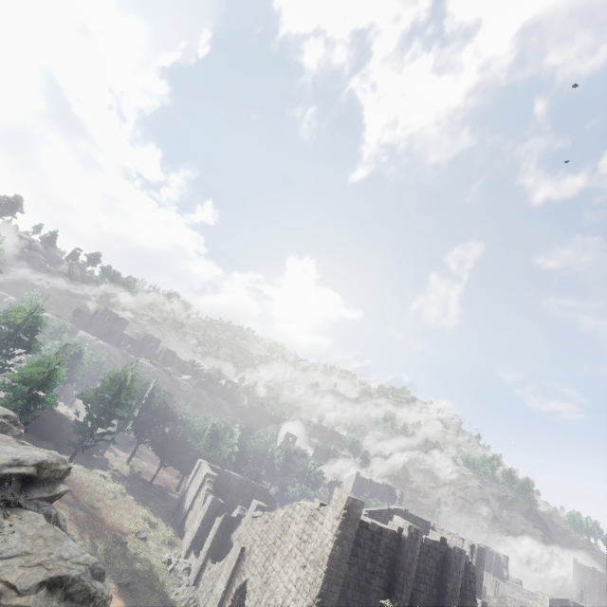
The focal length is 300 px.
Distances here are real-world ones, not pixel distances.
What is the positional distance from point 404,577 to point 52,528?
19.0m

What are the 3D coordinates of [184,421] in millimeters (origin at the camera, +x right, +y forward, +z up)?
(-19940, 50844, -19781)

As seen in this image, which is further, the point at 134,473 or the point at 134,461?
the point at 134,461

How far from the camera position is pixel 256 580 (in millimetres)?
19828

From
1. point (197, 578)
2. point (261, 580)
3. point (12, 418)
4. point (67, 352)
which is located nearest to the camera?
point (12, 418)

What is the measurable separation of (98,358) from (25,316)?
33.4 metres

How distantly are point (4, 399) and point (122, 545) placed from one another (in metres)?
14.5

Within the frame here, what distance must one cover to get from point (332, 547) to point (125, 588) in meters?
16.7

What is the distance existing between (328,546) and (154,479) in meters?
38.5

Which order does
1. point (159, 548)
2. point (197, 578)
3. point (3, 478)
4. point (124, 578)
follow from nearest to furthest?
point (3, 478), point (124, 578), point (197, 578), point (159, 548)

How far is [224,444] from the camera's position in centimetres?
5191

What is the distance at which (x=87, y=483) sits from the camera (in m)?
30.8

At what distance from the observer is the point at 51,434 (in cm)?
3534

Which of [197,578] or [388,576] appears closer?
[388,576]

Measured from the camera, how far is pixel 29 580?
528 centimetres

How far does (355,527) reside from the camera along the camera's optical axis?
1672 cm

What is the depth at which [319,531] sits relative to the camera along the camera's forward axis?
694 inches

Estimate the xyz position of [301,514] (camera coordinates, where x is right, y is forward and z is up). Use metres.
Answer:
(-0.15, 19.64, -13.66)

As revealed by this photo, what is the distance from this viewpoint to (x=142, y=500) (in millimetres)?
36281

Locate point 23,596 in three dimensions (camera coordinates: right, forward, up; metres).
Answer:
(-4.64, 5.02, -4.84)

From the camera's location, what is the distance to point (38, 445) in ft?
104

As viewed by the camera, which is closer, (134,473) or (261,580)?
(261,580)

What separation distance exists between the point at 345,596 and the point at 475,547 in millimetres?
18229
